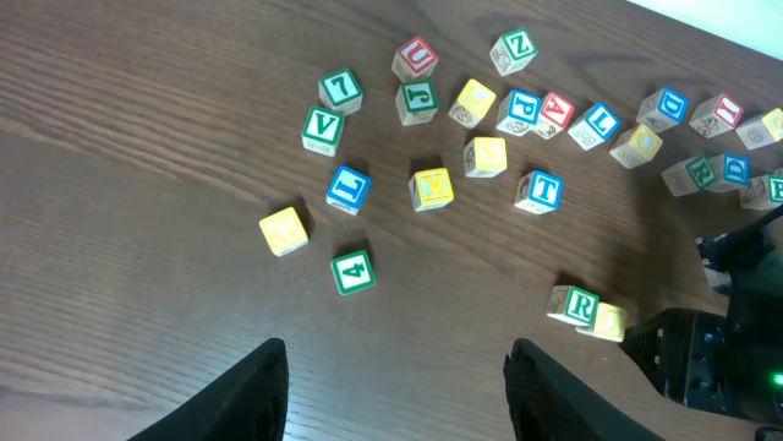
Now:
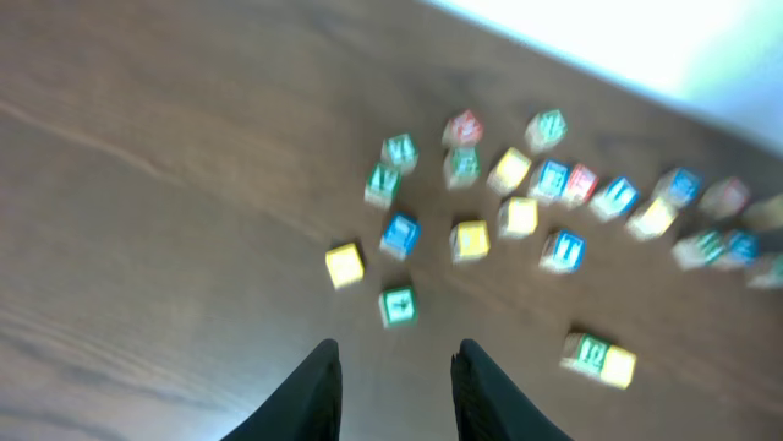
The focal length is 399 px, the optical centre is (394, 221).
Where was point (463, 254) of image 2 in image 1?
[424, 205]
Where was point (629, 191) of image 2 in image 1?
[610, 118]
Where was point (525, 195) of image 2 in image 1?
[492, 131]
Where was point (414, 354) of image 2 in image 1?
[376, 323]
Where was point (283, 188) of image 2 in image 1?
[204, 146]
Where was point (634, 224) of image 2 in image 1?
[617, 155]
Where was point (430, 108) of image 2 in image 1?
[374, 38]
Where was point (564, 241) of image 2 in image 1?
[540, 180]
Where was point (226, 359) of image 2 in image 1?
[156, 352]
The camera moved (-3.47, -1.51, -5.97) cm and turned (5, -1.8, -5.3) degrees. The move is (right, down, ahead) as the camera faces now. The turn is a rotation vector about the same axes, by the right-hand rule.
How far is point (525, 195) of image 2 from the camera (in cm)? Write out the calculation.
In image 1: (492, 131)
Lens distortion: small
With the camera's turn undone = (492, 131) rotated by (-5, 1.8, 5.3) degrees = (510, 176)
Parallax in y = 176 - 195 = -19 px
Pixels from centre = 176 - 221 = -45 px
Depth = (focal length × move down - pixels from centre × move ahead) / parallax = (399 × (-1.51) - (-45) × (-5.97)) / (-19) = (-602.49 - 268.65) / (-19) = -871.14 / (-19) = 45.8 cm
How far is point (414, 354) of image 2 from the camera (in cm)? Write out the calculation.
In image 1: (376, 323)
Lens distortion: small
With the camera's turn undone = (376, 323) rotated by (-5, 1.8, 5.3) degrees = (377, 359)
Parallax in x = 377 - 414 = -37 px
Pixels from centre = 377 - 394 = -17 px
Depth = (focal length × move right - pixels from centre × move ahead) / parallax = (399 × (-3.47) - (-17) × (-5.97)) / (-37) = (-1384.53 - 101.49) / (-37) = -1486.02 / (-37) = 40.2 cm
